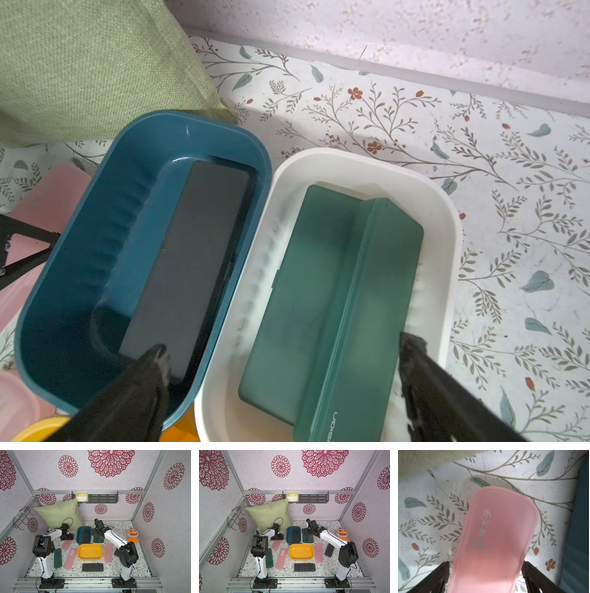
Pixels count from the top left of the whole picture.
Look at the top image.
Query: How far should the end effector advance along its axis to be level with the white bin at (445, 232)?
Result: Roughly 126 mm.
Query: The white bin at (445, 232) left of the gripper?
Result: No.
